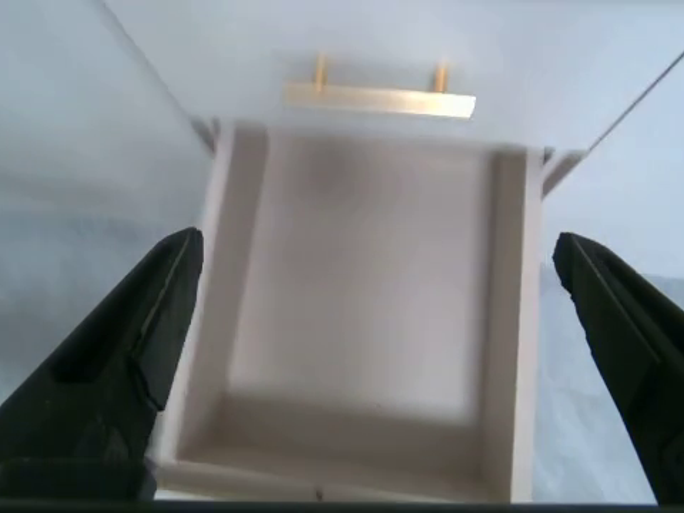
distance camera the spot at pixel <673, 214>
About 0.512 m
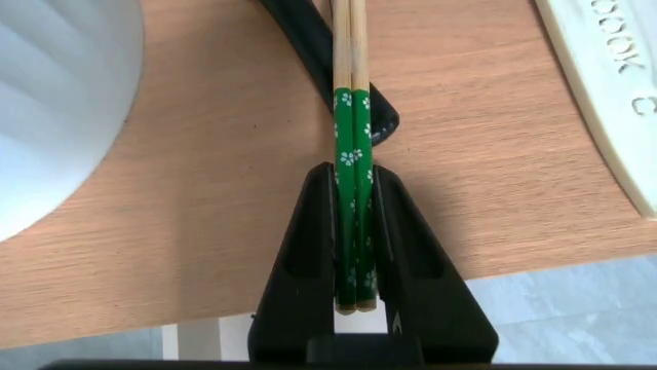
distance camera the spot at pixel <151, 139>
About 0.154 m
